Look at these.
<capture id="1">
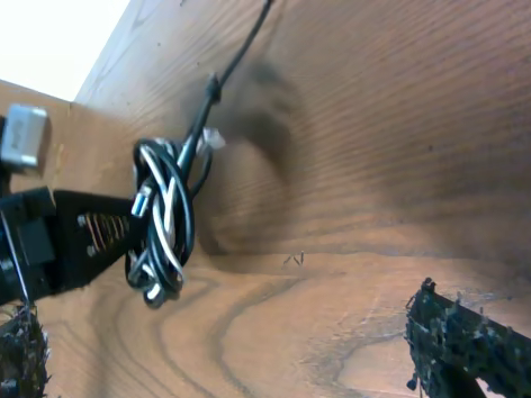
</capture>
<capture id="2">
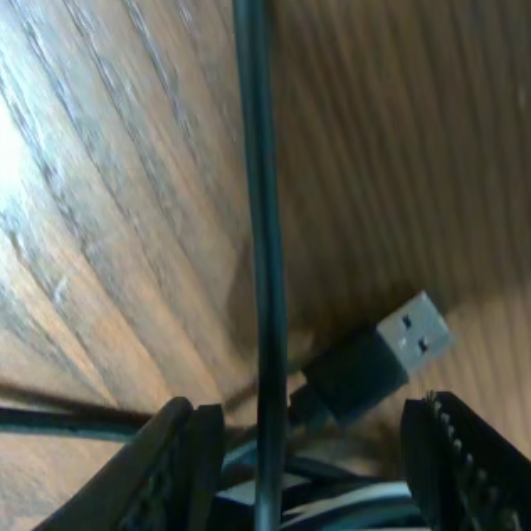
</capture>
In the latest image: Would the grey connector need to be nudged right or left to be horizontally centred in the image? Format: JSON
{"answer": "left"}
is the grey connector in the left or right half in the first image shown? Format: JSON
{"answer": "left"}
